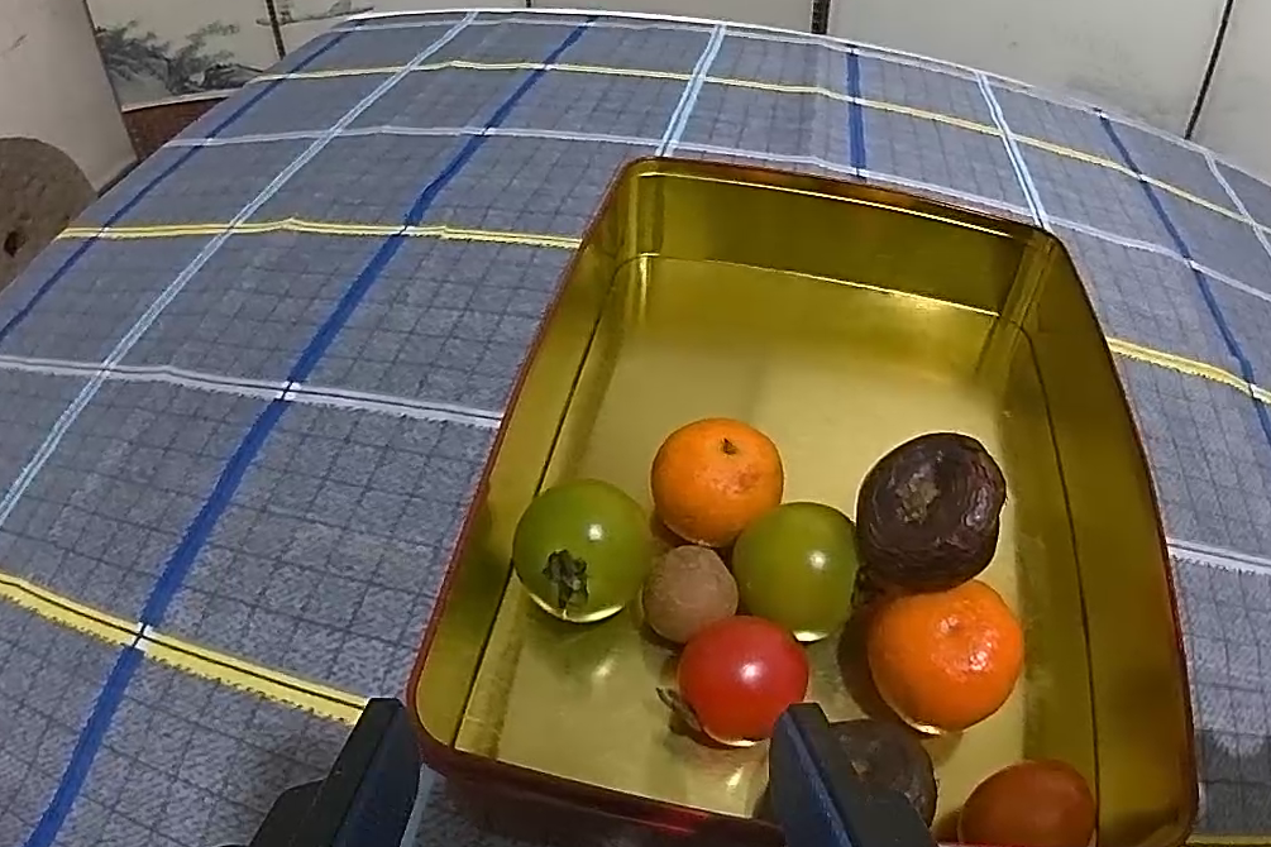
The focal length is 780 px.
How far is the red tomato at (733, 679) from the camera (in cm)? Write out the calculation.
Actual span ≈ 3.2 cm
Endpoints: (690, 725), (783, 628)
Span in the image = √((783 − 690)² + (725 − 628)²) = 134 px
Distance = focal length × actual span ÷ span in the image = 780 × 3.2 ÷ 134 = 18.6 cm
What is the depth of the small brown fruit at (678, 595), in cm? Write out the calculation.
Actual span ≈ 2.4 cm
Endpoints: (644, 616), (727, 567)
Span in the image = √((727 − 644)² + (616 − 567)²) = 96 px
Distance = focal length × actual span ÷ span in the image = 780 × 2.4 ÷ 96 = 19.5 cm
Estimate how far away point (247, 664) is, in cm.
20.8
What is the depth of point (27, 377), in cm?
29.6
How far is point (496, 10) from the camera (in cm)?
55.5
